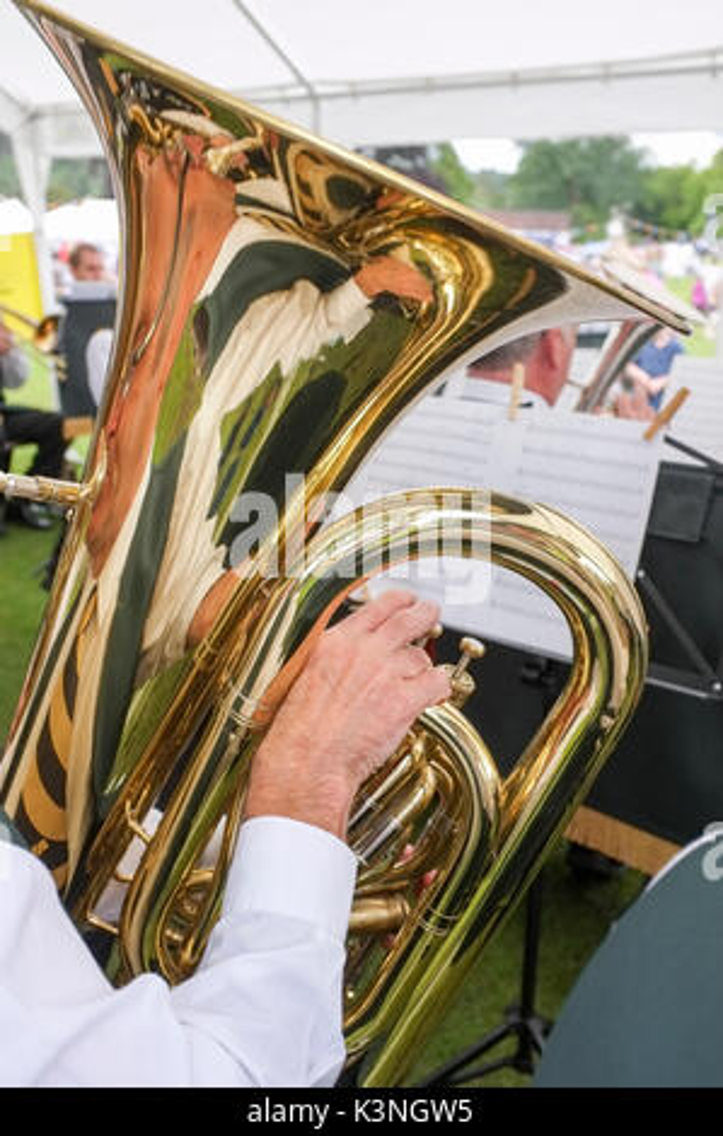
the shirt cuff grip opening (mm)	85
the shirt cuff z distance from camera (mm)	973
